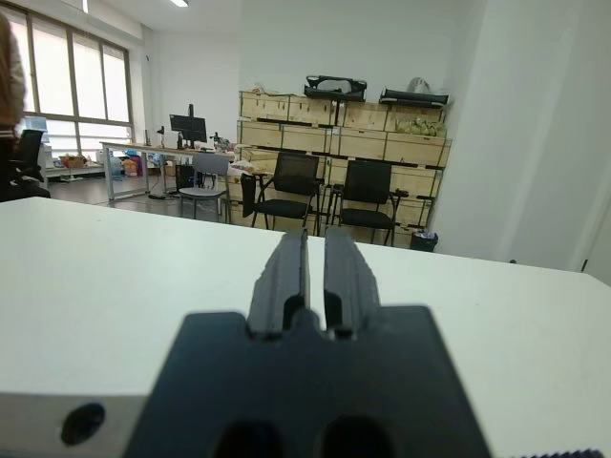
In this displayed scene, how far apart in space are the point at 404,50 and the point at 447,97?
0.631 m

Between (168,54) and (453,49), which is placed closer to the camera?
(453,49)

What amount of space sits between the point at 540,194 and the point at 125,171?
458.2 cm

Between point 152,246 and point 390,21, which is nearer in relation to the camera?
point 152,246

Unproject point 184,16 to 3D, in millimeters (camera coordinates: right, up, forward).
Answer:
(-1650, 2892, 3530)

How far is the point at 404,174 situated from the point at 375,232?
1.805 ft

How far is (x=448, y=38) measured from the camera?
8.156ft

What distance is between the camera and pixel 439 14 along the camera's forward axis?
2449 millimetres

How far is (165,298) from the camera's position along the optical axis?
36.7cm

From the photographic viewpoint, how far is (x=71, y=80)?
369.5cm

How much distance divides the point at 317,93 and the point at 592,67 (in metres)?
1.887

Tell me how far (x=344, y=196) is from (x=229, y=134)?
233.7cm

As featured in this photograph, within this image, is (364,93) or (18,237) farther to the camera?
(364,93)

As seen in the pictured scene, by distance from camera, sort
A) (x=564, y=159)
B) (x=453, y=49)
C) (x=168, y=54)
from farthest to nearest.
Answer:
(x=168, y=54) > (x=453, y=49) > (x=564, y=159)

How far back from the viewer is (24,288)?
1.149 ft

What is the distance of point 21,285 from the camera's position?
14.06 inches

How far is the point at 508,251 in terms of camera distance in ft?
6.935

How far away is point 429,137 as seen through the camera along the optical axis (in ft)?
7.714

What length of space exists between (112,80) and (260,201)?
3786 millimetres

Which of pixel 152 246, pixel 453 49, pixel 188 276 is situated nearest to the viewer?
pixel 188 276

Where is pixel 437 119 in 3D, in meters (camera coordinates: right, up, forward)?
(1.066, 1.090, 2.461)

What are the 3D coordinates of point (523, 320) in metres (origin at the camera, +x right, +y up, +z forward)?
(0.301, -0.108, 0.406)

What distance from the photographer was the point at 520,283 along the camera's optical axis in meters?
0.549
